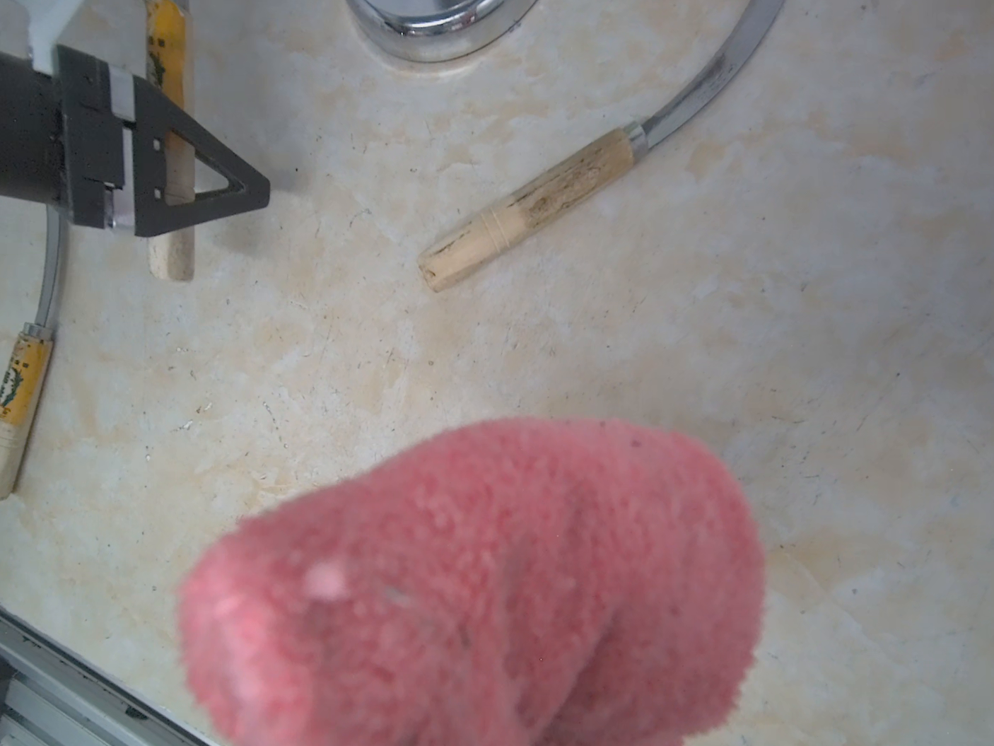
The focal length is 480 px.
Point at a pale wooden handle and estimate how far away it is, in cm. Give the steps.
Position in the image: (505, 222)
Endpoints: (423, 276), (629, 142)
Span in the image = √((629 − 423)² + (276 − 142)²) = 246 px
Actual span ≈ 12.8 cm
Distance = focal length × actual span / span in the image = 480 × 12.8 / 246 = 25.0 cm
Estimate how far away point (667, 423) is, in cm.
25.8
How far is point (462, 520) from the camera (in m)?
0.061
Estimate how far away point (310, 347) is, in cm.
32.1
